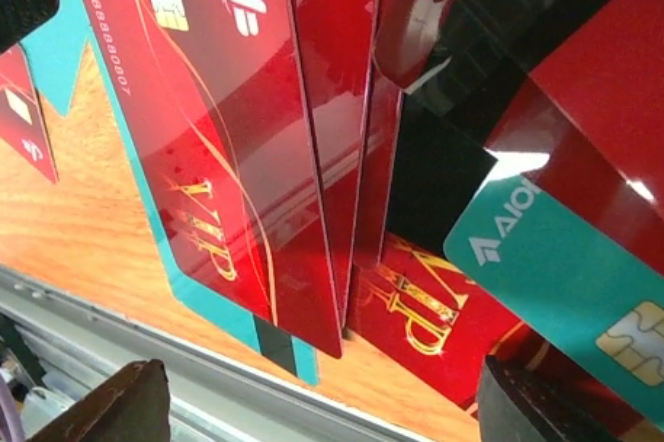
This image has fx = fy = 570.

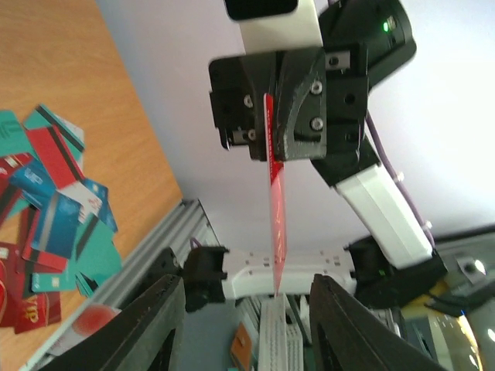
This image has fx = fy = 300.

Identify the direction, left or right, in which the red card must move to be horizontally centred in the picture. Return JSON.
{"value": "right"}
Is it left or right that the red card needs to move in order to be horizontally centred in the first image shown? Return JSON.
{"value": "right"}
